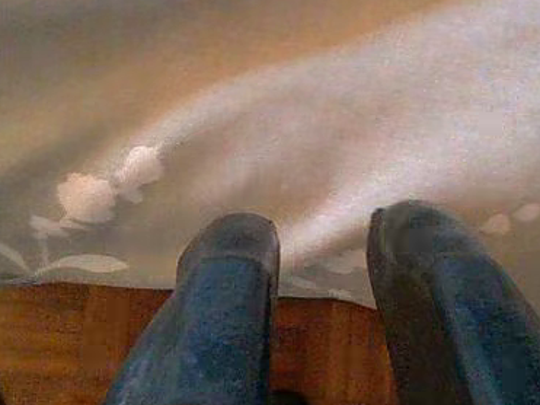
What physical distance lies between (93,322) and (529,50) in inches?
24.67

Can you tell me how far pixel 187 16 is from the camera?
154 mm

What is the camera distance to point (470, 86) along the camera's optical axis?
0.16m

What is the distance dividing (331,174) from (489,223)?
0.05 m

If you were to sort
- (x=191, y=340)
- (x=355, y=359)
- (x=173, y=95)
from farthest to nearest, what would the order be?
(x=355, y=359)
(x=173, y=95)
(x=191, y=340)

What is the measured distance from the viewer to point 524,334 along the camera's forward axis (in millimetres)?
61

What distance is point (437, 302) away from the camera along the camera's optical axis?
0.07 metres

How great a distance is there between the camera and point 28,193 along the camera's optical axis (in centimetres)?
20.3

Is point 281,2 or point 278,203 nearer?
point 281,2

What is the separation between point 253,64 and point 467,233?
0.10 meters

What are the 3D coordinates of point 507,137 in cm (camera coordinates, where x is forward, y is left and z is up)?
(15.8, -6.6, 1.8)

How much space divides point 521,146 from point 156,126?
0.11 metres

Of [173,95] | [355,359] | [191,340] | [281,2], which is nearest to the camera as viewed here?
[191,340]

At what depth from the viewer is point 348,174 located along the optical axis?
176mm

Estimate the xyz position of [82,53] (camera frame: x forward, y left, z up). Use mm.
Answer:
(166, 52, 41)

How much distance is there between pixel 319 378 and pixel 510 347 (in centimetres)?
65.6

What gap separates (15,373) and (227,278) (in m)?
0.70

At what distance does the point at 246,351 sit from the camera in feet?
0.20

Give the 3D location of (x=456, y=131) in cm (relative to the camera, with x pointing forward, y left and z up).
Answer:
(16.1, -5.2, 2.0)

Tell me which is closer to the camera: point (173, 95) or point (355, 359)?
point (173, 95)

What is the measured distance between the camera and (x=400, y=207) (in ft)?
0.31

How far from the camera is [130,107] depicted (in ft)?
0.58
